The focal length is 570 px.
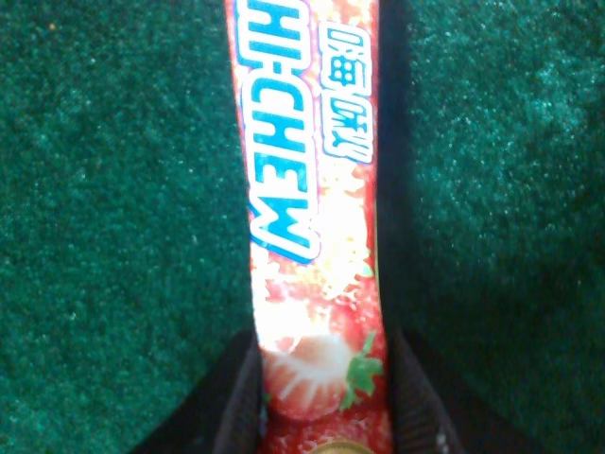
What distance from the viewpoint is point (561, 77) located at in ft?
0.432

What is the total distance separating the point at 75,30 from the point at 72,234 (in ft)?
0.164

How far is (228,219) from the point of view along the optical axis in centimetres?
14.4

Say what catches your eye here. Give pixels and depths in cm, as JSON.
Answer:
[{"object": "candy stick pack", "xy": [312, 189], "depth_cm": 10.8}]

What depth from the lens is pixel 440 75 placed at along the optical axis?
0.134 metres

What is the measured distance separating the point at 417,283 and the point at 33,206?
0.325 feet

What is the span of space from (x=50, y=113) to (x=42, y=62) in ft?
0.040

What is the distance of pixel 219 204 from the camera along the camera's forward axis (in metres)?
0.144

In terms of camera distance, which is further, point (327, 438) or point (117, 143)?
point (117, 143)

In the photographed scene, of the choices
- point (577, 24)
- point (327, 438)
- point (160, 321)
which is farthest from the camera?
point (160, 321)

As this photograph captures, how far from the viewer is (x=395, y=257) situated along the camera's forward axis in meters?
0.141

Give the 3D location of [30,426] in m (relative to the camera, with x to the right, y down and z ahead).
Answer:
(-0.074, 0.055, 0.159)

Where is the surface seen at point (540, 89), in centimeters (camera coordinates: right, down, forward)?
(5.4, -3.1, 13.2)

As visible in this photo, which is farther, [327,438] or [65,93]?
[65,93]

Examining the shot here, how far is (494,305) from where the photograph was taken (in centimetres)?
14.1

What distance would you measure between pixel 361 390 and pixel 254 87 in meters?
0.060

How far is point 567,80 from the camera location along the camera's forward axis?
5.18 inches

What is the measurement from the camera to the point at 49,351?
0.155 m
